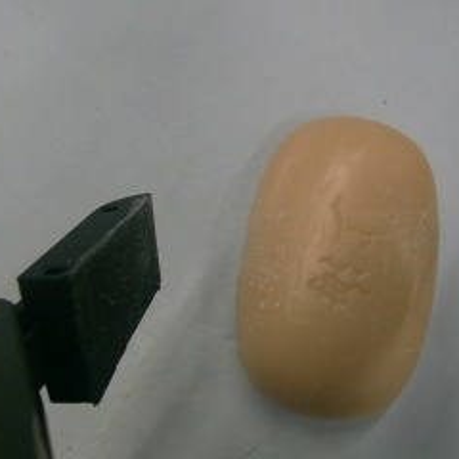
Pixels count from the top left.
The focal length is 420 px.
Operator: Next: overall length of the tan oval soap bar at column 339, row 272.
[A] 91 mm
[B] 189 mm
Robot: [A]
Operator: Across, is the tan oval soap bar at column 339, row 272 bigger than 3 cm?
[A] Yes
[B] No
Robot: [A]
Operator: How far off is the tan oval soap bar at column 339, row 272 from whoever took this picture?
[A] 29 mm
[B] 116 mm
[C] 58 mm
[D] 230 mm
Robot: [B]
